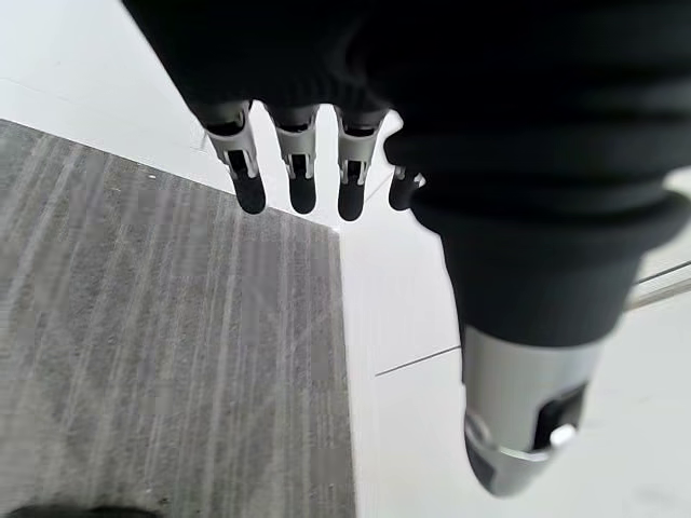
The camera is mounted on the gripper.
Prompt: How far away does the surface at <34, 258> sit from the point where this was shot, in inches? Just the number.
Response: 20.8

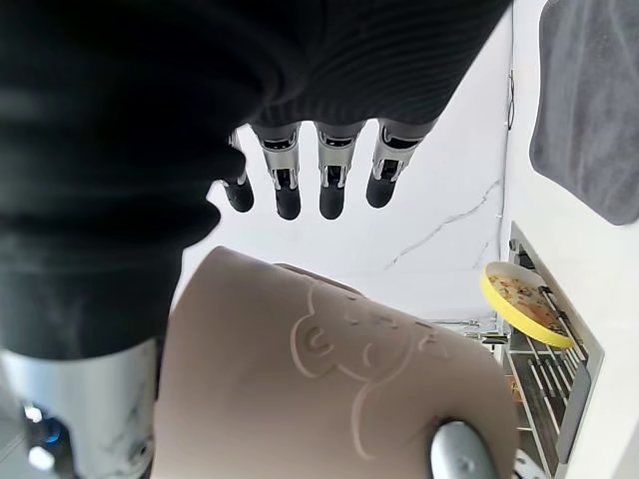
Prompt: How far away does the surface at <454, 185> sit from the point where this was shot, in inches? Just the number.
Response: 29.9

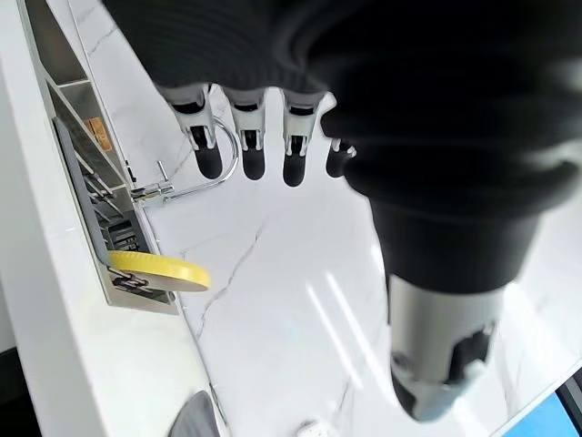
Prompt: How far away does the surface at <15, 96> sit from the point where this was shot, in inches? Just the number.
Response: 10.6

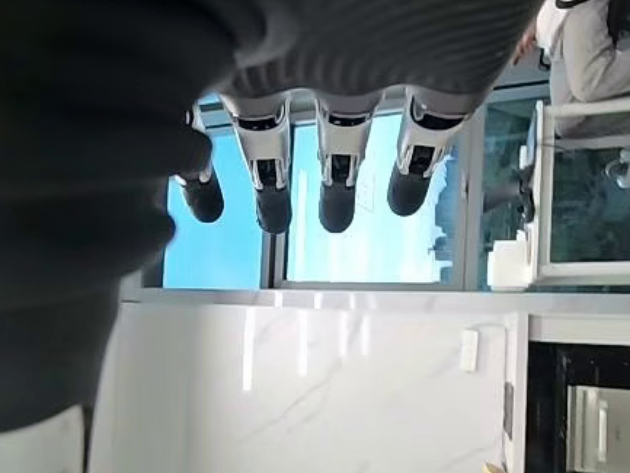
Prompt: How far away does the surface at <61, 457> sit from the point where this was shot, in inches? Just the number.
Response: 2.2

